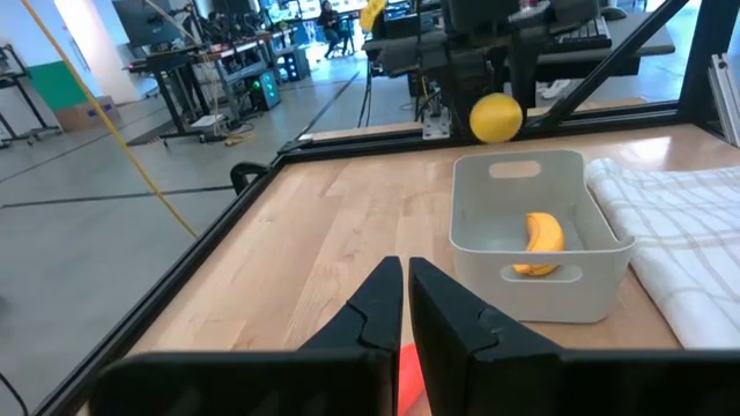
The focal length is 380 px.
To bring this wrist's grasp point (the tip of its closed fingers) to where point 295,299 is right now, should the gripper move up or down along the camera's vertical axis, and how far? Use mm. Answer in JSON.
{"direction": "down", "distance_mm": 74}

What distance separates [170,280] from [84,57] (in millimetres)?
6027

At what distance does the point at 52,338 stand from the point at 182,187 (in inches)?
58.04

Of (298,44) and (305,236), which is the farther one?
(298,44)

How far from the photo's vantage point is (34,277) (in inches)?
88.57

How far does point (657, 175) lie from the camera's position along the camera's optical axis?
476mm

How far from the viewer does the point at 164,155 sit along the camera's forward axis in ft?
12.65

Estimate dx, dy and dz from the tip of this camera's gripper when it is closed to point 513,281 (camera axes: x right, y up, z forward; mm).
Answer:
(101, -36, 185)

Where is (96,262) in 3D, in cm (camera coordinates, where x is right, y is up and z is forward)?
(-169.3, -31.3, 227.0)

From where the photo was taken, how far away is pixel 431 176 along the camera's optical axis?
1.958ft

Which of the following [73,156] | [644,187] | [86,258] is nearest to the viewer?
[644,187]

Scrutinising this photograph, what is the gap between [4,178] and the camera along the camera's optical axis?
166.05 inches

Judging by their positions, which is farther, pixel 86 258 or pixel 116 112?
pixel 116 112

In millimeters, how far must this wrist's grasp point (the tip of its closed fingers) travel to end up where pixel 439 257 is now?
318

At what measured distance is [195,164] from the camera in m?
3.42

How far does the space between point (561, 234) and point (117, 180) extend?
13.495ft

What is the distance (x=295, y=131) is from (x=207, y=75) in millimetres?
1306

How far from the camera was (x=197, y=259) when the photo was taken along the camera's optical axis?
485mm

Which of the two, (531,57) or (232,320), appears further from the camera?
(232,320)

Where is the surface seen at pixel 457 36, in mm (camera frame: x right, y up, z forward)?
(73, 153, 324)

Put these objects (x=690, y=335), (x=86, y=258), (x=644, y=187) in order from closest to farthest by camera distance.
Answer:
1. (x=690, y=335)
2. (x=644, y=187)
3. (x=86, y=258)

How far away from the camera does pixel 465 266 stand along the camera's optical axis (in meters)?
0.30

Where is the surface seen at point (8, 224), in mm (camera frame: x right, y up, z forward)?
(-2989, -106, 3043)

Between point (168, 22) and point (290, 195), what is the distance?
13.916ft

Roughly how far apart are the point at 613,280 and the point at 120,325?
1.501 ft

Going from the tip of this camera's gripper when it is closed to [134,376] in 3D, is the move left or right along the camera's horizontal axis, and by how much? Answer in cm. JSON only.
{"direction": "left", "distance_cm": 3.3}

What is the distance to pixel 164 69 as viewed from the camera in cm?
384.9
